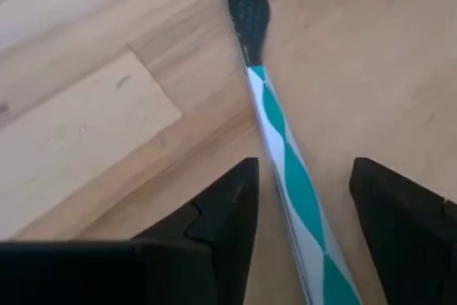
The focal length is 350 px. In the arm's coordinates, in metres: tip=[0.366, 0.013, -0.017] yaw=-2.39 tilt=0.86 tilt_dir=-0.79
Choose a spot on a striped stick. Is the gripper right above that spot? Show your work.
Striped stick: pixel (280, 129)
Where the gripper would land: (309, 176)
Offset right in the image ≈ -0.009 m
Offset up in the image ≈ 0.008 m
Image right, in the arm's axes = (cos(yaw), sin(yaw)) = (cos(-2.39), sin(-2.39)) = (-0.731, -0.683)
Image up, in the arm's axes = (-sin(yaw), cos(yaw)) = (0.683, -0.731)
Move = offset right × image right + offset up × image up = -0.009 × (-0.731, -0.683) + 0.008 × (0.683, -0.731) = (0.012, 0.000) m
Target = tip + move = (0.366, 0.013) + (0.012, 0.000) = (0.378, 0.013) m
Distance to move = √(0.012² + 0.000²) = 0.012 m
Lined up (within 0.02 m)? 0.012 < 0.02, so yes
